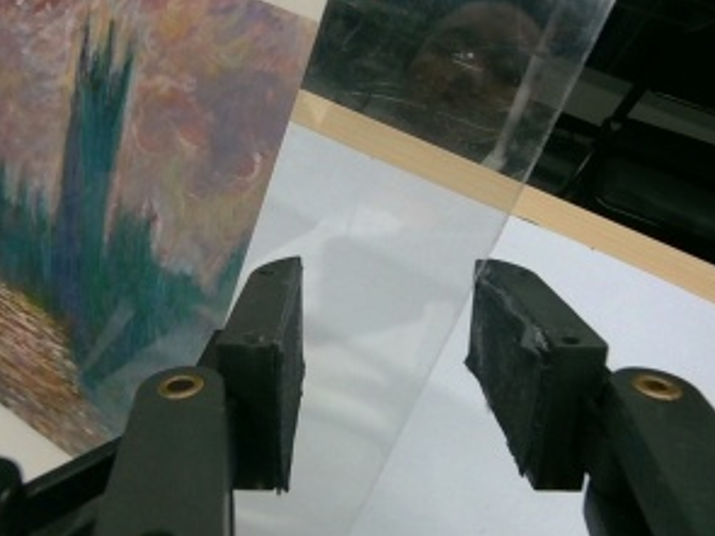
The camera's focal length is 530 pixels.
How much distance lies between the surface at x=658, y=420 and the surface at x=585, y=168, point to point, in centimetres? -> 109.8 centimetres
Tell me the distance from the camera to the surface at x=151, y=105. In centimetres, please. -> 14.3 centimetres
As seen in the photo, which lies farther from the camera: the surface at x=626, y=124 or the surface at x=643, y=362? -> The surface at x=626, y=124
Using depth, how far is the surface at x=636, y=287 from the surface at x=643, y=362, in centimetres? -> 7.6 centimetres
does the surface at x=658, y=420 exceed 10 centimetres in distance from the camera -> No
